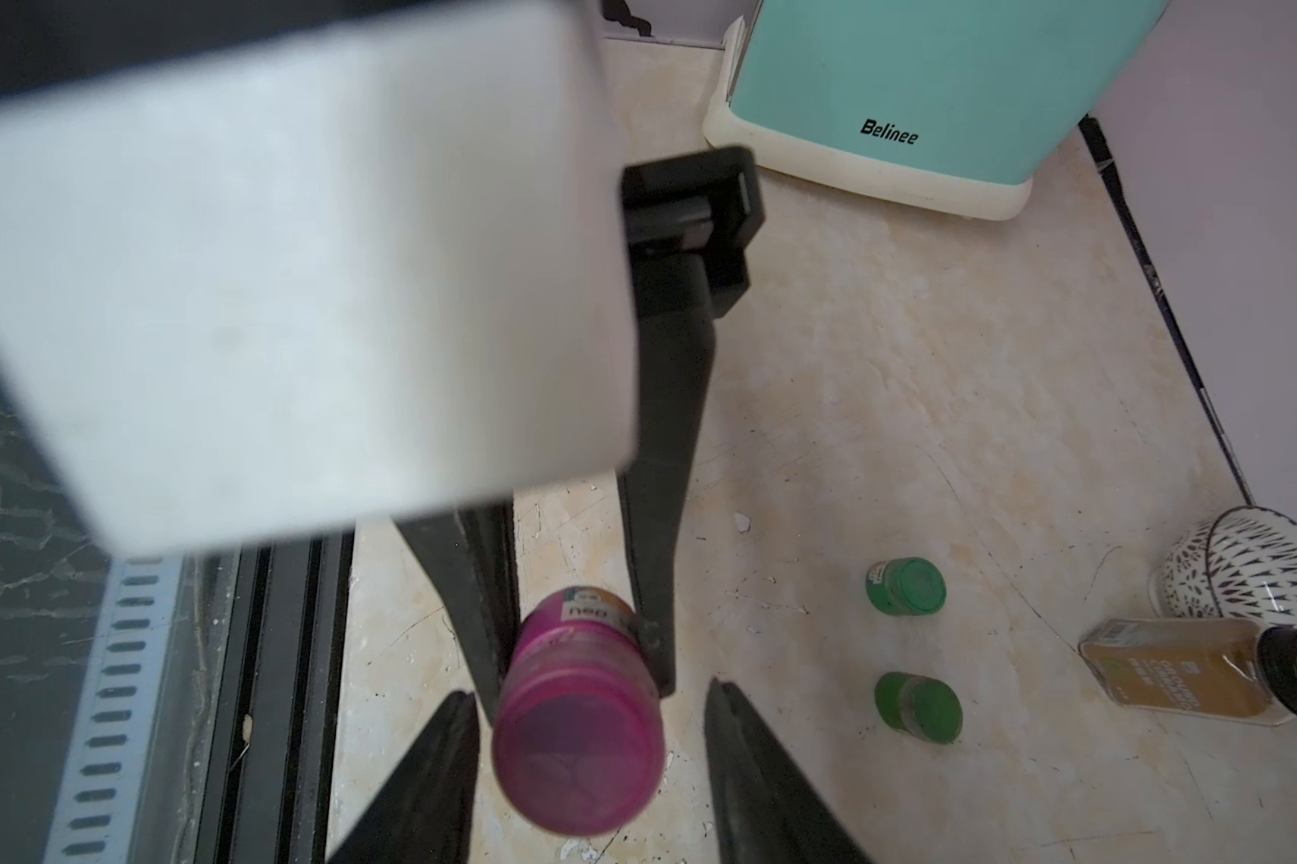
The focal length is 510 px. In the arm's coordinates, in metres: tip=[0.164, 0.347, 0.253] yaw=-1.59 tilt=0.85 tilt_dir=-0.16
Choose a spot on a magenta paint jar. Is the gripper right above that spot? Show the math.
Magenta paint jar: at (579, 749)
Spot straight below the gripper: (592, 716)
Error right in the picture ~ -0.002 m
Error up in the picture ~ -0.005 m
Picture right, in the arm's axes = (cos(yaw), sin(yaw)) = (cos(-1.59), sin(-1.59)) = (-0.019, -1.000)
Picture up, in the arm's axes = (-sin(yaw), cos(yaw)) = (1.000, -0.019)
Move = error right * picture right + error up * picture up = -0.002 * (-0.019, -1.000) + (-0.005) * (1.000, -0.019) = (-0.005, 0.002) m
Target = tip + move = (0.164, 0.347) + (-0.005, 0.002) = (0.159, 0.349) m
Length of the move = sqrt((-0.005)**2 + 0.002**2) = 0.005 m
Lined up (within 0.02 m)? 0.005 < 0.02, so yes
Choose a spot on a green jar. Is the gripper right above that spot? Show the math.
Green jar: at (903, 582)
Spot straight below the gripper: (592, 716)
Error right in the picture ~ 0.233 m
Error up in the picture ~ 0.048 m
Picture right, in the arm's axes = (cos(yaw), sin(yaw)) = (cos(-1.59), sin(-1.59)) = (-0.019, -1.000)
Picture up, in the arm's axes = (-sin(yaw), cos(yaw)) = (1.000, -0.019)
Move = error right * picture right + error up * picture up = 0.233 * (-0.019, -1.000) + 0.048 * (1.000, -0.019) = (0.044, -0.234) m
Target = tip + move = (0.164, 0.347) + (0.044, -0.234) = (0.208, 0.113) m
Length of the move = sqrt(0.044**2 + (-0.234)**2) = 0.238 m
Lined up (within 0.02 m)? 0.238 >= 0.02, so no
